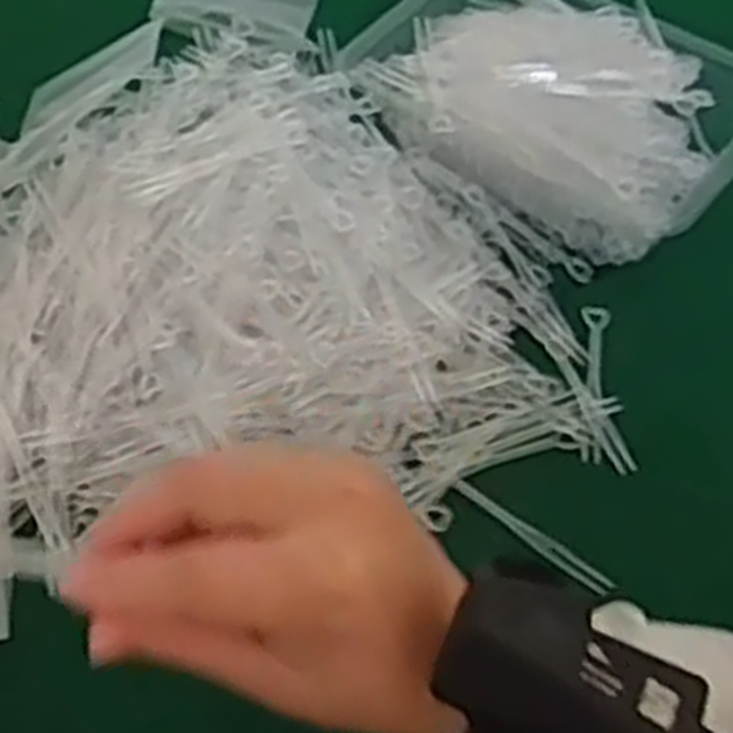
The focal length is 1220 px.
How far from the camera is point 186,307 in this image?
1.590 ft

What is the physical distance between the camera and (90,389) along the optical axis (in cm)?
47.3

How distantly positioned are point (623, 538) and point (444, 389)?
233 mm

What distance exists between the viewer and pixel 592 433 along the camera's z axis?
0.500 m

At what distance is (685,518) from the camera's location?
67.3 centimetres

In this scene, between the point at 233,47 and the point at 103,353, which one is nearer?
the point at 103,353

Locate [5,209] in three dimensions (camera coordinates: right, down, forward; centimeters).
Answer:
(-15.4, -6.6, 52.0)

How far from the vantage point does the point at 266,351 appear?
1.540 ft

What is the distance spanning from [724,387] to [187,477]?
15.73 inches

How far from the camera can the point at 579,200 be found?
0.552m

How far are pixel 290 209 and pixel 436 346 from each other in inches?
3.38

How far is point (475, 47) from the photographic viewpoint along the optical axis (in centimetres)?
57.1

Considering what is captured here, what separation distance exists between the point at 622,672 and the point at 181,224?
27.9 centimetres

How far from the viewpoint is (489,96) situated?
0.544 m

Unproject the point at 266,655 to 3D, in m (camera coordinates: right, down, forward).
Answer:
(-0.027, 0.077, 0.318)

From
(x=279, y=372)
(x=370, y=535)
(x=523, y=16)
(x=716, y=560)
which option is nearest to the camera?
(x=370, y=535)

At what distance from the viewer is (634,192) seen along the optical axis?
0.536 metres

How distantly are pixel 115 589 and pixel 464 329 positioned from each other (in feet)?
0.759

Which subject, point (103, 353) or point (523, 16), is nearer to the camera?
point (103, 353)

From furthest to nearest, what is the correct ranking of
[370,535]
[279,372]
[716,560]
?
[716,560] > [279,372] > [370,535]

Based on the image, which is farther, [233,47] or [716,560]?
[716,560]

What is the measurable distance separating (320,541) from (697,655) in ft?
0.450

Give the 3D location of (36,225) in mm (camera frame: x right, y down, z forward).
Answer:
(-138, -59, 513)
